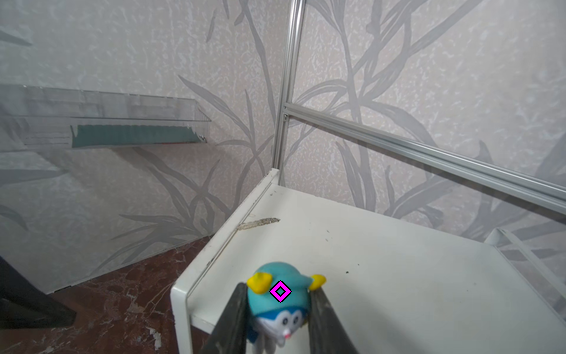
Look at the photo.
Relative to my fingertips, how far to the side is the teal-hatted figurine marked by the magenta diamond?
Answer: Right: 0.1 inches
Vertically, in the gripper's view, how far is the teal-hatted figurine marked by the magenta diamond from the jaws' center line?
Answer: Up: 0.4 inches
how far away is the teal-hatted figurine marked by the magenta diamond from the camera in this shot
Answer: Around 3.3 inches
